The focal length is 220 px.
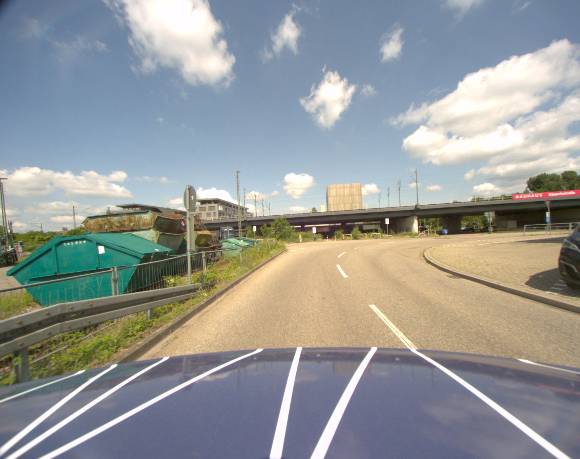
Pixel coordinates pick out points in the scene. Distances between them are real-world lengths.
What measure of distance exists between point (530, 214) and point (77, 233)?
13229cm

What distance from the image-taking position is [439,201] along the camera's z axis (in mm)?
48198

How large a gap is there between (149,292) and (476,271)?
11.5 metres

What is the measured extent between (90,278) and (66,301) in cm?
89

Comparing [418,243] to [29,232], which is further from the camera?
[29,232]

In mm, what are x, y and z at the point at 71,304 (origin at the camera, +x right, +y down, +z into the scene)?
(-5920, 2056, 6258)

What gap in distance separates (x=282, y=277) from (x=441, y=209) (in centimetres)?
5495

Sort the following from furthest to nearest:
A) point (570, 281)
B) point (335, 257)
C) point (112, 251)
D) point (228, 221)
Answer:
1. point (228, 221)
2. point (335, 257)
3. point (112, 251)
4. point (570, 281)

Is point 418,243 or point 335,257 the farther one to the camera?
point 418,243

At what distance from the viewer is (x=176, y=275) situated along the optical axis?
10098mm

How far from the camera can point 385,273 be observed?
8.31 m

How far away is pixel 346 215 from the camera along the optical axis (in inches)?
2200

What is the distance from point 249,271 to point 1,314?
6.75m

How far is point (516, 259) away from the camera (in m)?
8.40

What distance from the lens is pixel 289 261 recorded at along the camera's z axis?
43.0ft

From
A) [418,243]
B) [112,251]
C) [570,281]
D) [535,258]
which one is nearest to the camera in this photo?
[570,281]

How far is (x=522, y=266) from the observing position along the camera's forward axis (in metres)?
7.37

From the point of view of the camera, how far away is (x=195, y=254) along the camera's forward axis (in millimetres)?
11007

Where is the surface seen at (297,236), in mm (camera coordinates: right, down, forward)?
(1700, 1563, 46093)

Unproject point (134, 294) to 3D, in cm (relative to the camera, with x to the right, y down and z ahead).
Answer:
(-467, 196, 687)

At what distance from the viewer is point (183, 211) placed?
16.8 feet

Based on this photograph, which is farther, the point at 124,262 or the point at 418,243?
the point at 418,243

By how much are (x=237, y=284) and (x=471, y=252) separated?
1236 centimetres
